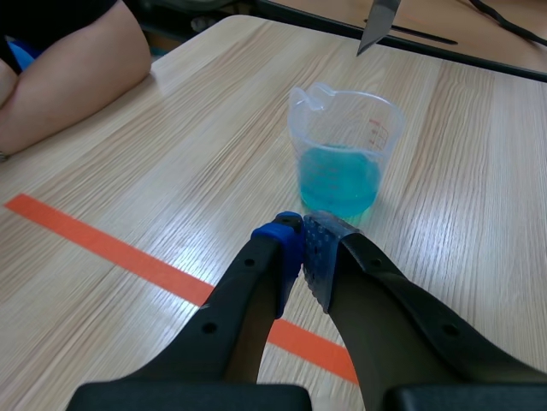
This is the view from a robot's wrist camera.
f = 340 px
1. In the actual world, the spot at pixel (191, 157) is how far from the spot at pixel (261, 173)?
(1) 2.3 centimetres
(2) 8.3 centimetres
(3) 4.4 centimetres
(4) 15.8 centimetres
(2) 8.3 centimetres
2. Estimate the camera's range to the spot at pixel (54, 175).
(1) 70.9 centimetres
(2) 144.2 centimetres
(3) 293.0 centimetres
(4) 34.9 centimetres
(4) 34.9 centimetres
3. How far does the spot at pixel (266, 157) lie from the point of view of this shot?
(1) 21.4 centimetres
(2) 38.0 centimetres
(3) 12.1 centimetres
(2) 38.0 centimetres
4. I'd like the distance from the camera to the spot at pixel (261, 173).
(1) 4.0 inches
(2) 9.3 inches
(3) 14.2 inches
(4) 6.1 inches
(3) 14.2 inches
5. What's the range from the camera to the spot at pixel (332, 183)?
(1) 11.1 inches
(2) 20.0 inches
(1) 11.1 inches
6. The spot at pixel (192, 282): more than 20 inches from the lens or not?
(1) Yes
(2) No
(2) No
